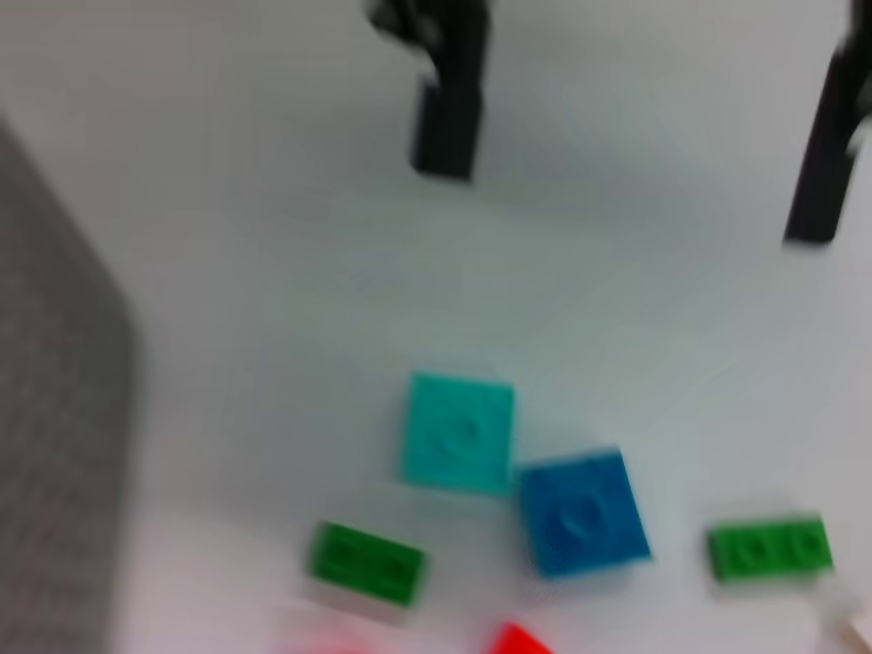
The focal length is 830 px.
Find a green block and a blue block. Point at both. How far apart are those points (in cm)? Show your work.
Green block: at (352, 559), depth ~ 23.2 cm
Blue block: at (582, 521), depth ~ 23.5 cm
Difference across the image ~ 6.5 cm
Depth difference = 23.5 - 23.2 = 0.3 cm
Distance = sqrt(difference across the image**2 + depth difference**2) = sqrt(6.5**2 + 0.3**2) = 6.5 cm
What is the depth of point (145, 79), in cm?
28.9
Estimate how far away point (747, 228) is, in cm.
27.4
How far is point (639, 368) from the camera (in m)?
0.259
